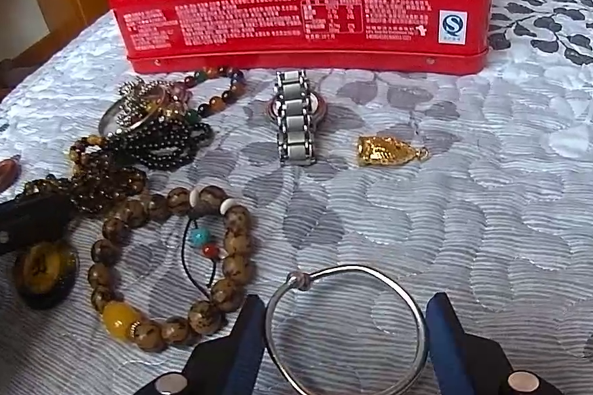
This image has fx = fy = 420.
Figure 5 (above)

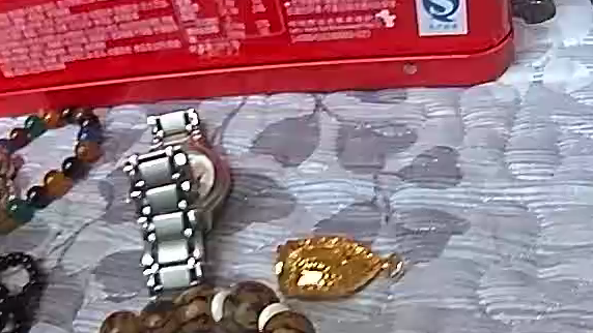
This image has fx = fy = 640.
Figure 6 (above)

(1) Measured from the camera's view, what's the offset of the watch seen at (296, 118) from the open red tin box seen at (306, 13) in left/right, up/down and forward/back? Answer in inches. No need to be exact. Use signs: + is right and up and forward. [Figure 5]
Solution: [+0, -3, -1]
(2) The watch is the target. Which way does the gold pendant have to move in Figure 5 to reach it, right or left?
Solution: left
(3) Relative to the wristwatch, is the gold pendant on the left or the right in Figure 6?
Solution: right
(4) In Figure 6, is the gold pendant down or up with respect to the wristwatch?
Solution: down
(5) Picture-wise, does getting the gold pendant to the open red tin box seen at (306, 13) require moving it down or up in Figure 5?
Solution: up
